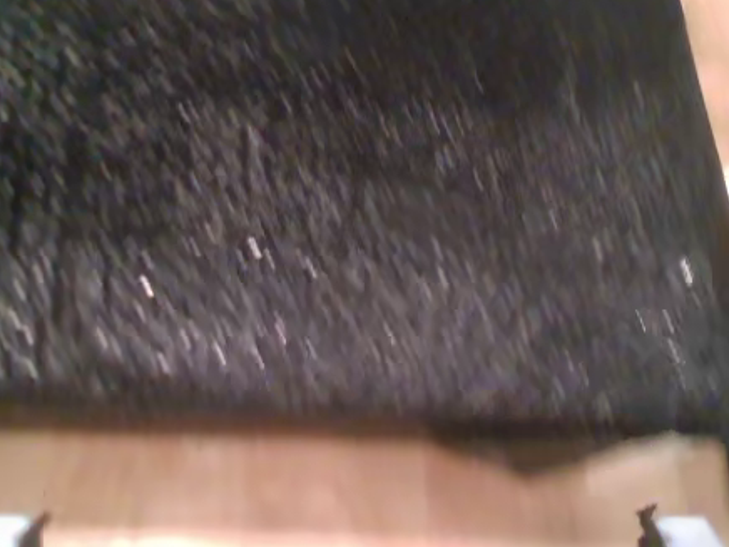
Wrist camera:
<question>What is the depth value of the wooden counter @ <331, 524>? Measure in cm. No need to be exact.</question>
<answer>46 centimeters</answer>
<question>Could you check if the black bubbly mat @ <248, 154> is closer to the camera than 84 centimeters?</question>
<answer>Yes</answer>
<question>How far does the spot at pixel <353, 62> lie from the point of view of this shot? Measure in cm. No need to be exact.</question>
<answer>47 centimeters</answer>
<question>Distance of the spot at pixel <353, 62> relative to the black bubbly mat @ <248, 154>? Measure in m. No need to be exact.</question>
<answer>0.07 meters</answer>
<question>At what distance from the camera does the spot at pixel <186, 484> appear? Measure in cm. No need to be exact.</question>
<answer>46 centimeters</answer>
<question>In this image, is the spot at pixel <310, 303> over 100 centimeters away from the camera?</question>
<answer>No</answer>
